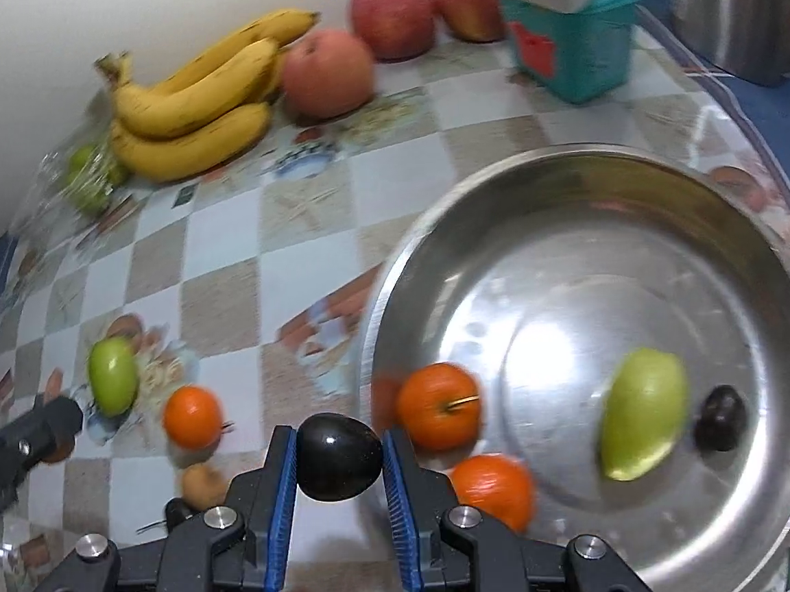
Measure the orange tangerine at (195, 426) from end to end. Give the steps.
Physical size ≈ 3.7 cm
Edges: (185, 385), (201, 450)
Size in the image = √((201 - 185)² + (450 - 385)²) = 67 px
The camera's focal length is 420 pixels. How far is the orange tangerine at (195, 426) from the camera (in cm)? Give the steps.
Distance = focal length · physical size / size in the image = 420 · 3.7 / 67 = 23.2 cm
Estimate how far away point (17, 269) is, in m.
0.46
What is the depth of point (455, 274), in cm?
20.3
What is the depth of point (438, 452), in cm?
18.0
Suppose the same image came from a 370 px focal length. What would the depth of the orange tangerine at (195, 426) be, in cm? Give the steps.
Distance = focal length · physical size / size in the image = 370 · 3.7 / 67 = 20.4 cm
